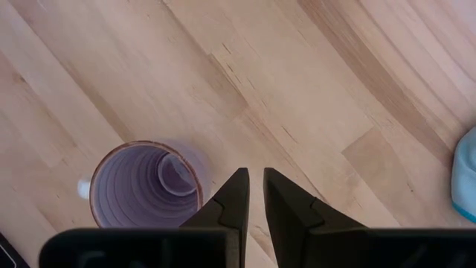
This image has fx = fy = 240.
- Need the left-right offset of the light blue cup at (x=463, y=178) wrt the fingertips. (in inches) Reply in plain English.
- For the fingers to line up with the light blue cup at (x=463, y=178), the hand should shift 9.1 in to the right.
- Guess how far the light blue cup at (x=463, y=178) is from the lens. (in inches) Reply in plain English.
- From the lens, the light blue cup at (x=463, y=178) is about 10.0 in away.
